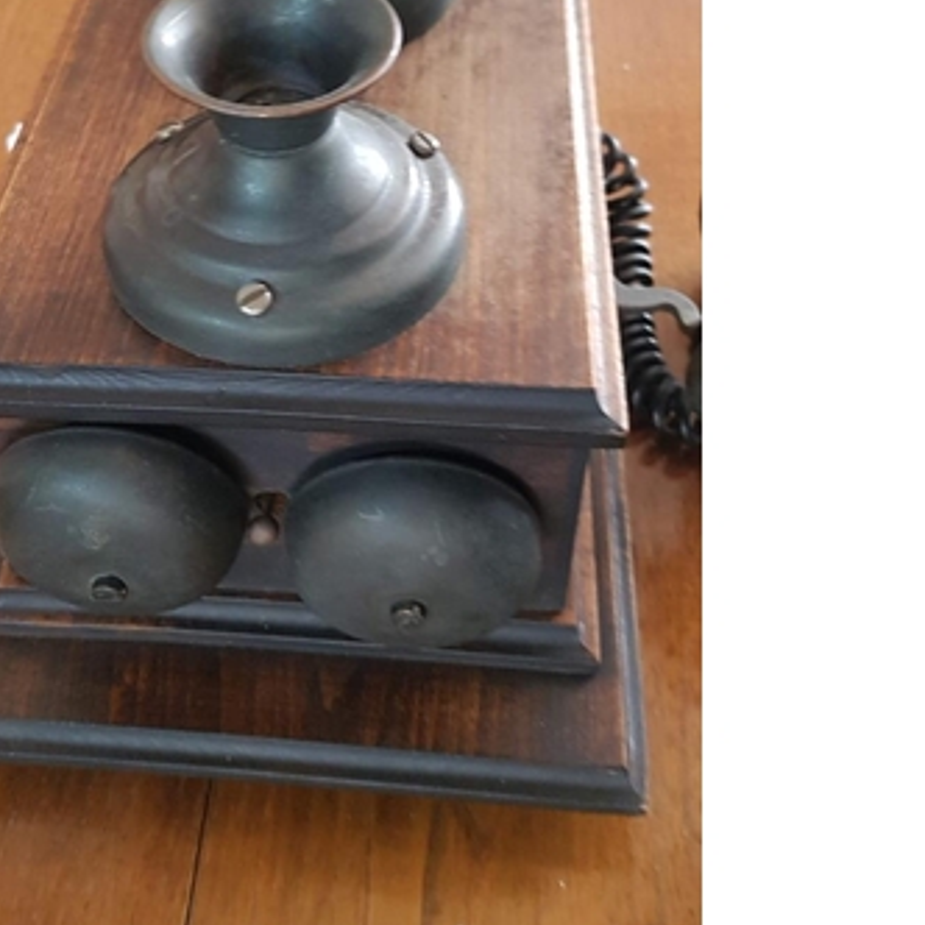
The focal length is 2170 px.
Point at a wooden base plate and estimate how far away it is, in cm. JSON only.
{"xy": [307, 703], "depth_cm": 61.2}
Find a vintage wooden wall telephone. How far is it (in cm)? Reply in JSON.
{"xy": [324, 268], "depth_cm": 54.9}
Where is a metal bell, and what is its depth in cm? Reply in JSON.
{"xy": [413, 550], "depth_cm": 55.0}
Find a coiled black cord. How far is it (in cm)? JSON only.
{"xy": [639, 330], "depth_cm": 71.2}
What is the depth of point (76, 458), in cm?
56.0
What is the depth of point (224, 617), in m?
0.619
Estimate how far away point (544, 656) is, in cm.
61.0
